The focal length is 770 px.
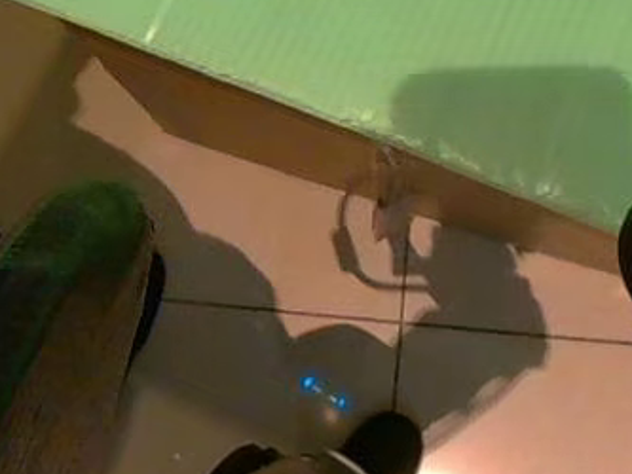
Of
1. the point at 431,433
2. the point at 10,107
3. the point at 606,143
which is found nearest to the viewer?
the point at 606,143

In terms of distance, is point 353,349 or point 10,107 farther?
point 10,107

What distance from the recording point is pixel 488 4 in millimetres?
144

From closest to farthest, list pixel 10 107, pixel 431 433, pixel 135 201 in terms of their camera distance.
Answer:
pixel 135 201 → pixel 431 433 → pixel 10 107

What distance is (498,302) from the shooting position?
626 mm

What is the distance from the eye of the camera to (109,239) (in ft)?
0.29

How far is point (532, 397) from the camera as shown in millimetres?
608

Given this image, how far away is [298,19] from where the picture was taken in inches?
5.93

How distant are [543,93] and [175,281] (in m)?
0.60

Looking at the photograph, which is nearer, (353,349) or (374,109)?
(374,109)

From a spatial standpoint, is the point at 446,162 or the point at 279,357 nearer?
the point at 446,162

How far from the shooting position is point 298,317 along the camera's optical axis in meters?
0.67

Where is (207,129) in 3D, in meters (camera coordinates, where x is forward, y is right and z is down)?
(0.654, -0.093, -0.092)

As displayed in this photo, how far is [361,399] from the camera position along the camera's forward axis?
0.65 m

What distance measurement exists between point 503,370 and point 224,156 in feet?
1.02

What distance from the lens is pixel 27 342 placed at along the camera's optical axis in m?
0.07

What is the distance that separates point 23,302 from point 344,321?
1.948 feet

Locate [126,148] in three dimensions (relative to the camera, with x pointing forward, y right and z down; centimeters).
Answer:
(74.1, -18.3, -8.6)

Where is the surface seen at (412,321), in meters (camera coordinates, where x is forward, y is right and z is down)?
(0.643, 0.081, 0.069)

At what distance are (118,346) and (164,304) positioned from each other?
25.01 inches

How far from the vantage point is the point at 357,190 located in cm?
65.2

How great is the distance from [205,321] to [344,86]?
568mm
